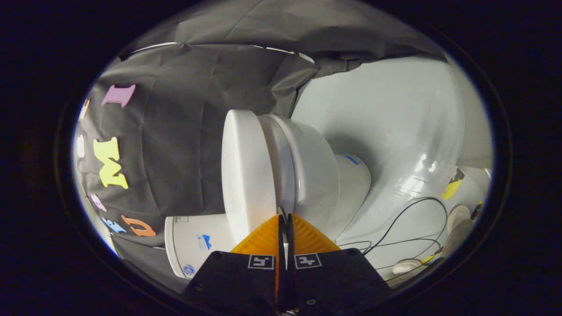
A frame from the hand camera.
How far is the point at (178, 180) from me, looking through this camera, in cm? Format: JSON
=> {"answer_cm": 76.4}
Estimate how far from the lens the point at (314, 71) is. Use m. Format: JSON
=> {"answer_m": 0.758}
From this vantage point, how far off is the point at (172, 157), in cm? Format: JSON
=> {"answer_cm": 69.5}
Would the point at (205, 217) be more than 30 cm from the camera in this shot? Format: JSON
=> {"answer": true}
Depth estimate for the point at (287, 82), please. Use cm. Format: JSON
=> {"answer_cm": 85.7}
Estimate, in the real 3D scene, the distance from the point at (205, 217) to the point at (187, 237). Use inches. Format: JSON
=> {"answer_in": 6.0}
